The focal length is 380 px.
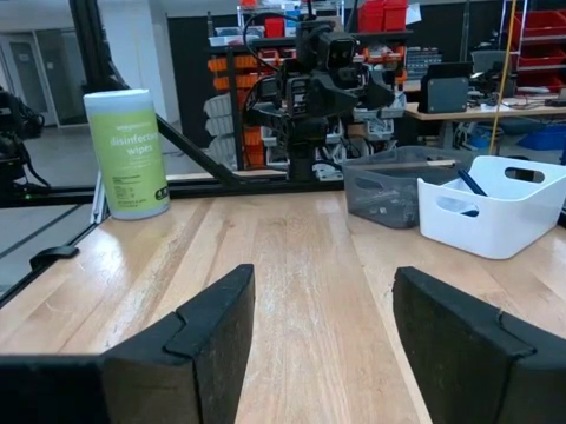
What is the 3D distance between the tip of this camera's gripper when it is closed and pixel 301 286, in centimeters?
33.9

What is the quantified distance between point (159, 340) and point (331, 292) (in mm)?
374

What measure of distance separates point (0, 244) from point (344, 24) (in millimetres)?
2771

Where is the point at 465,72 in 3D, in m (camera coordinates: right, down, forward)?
(1.059, -0.811, 2.209)

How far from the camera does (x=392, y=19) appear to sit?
2340mm

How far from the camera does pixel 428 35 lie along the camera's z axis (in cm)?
398.3

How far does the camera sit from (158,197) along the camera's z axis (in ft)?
2.19

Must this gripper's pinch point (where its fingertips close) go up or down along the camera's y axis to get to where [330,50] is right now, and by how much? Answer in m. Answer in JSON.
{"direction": "up", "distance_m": 0.258}

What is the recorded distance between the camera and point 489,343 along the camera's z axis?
6.1 cm

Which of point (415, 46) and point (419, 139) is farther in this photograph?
point (415, 46)

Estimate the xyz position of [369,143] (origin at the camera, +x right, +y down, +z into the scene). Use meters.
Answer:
(0.559, -0.444, 2.469)

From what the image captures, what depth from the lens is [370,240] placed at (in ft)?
1.77

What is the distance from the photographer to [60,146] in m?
4.23

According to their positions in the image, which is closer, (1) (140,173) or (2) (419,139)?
(1) (140,173)

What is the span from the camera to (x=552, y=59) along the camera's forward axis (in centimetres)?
344.9

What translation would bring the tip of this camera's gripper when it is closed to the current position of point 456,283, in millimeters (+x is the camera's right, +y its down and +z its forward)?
(183, 61, 315)

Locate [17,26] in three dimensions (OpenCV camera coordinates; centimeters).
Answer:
(-308.1, -215.2, 440.4)

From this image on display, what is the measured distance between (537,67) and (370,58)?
6.870 ft

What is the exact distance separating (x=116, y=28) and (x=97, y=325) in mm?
4477

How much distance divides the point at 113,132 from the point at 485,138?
344.8 centimetres

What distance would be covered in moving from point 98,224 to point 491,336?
27.44 inches

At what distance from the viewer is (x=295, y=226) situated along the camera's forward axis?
603 millimetres

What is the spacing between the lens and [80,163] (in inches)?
141.11

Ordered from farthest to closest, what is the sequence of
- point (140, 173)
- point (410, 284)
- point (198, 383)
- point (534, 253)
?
point (140, 173) → point (534, 253) → point (410, 284) → point (198, 383)

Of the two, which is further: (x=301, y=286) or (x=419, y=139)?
(x=419, y=139)

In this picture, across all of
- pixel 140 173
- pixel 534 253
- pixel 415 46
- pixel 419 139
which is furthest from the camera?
pixel 415 46

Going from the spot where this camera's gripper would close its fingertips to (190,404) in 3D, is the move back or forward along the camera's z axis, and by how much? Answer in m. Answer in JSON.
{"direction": "back", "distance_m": 0.051}
